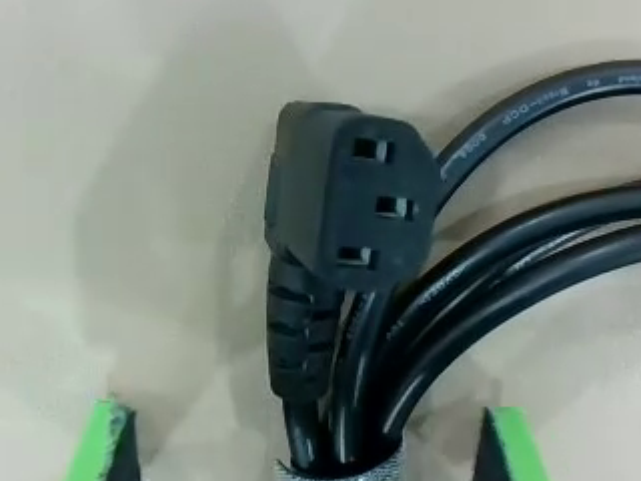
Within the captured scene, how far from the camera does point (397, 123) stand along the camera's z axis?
8.8 cm

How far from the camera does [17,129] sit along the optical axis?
4.88 inches

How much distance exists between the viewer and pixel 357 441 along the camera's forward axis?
0.130m

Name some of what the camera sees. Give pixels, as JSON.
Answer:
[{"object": "mid-frame cable", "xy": [639, 227]}]

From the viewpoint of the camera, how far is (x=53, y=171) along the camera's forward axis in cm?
12.7

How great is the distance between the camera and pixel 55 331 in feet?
0.455

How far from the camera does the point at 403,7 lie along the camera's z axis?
4.67 inches

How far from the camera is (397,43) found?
0.397 feet

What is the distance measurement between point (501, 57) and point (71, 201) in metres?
0.083

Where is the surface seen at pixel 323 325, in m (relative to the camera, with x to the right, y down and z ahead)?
(0.001, 0.014, 0.120)

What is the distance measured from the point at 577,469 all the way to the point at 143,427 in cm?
9.9

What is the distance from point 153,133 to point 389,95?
42mm

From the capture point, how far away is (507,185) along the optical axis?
0.428 feet

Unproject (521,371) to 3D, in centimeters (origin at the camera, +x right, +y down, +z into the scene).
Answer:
(4.2, 2.7, 14.5)
